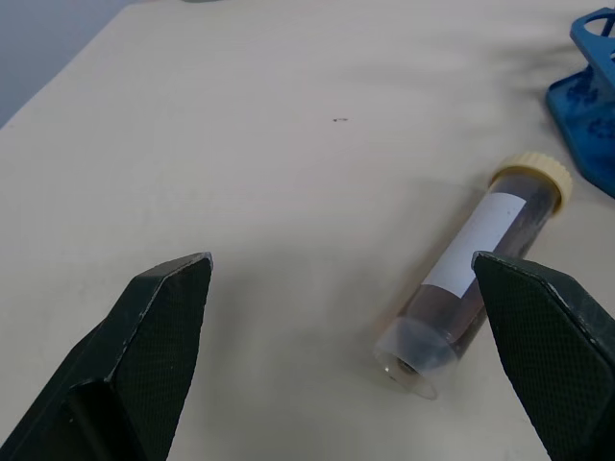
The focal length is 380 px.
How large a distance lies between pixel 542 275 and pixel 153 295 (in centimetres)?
7.4

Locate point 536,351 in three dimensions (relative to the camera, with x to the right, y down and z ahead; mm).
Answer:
(45, 23, 74)

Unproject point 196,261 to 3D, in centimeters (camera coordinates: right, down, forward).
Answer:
(-2.6, 0.7, 9.1)

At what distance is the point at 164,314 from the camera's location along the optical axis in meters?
0.072

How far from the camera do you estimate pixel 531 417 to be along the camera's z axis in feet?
0.249

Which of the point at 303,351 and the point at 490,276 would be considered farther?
the point at 303,351

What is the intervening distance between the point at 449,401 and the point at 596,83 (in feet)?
0.634

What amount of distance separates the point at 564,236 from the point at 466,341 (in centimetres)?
9.1

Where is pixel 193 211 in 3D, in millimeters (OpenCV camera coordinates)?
(-63, -11, 212)

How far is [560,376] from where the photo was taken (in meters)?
0.067

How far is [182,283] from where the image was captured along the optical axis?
81 mm

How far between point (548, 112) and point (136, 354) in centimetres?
26.5

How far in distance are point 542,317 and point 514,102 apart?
218mm

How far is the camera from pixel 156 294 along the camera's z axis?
0.227 feet

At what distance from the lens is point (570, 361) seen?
0.211 ft

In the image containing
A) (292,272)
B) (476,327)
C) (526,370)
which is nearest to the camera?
(526,370)

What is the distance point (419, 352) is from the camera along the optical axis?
12.4 cm

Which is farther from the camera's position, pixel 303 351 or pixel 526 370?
pixel 303 351

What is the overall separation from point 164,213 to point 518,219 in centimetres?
17.6

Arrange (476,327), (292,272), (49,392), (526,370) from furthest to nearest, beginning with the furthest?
(292,272), (476,327), (526,370), (49,392)

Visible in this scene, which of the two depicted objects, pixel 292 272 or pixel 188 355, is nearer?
pixel 188 355

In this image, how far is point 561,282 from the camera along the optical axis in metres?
0.072

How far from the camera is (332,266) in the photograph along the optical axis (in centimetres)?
17.3
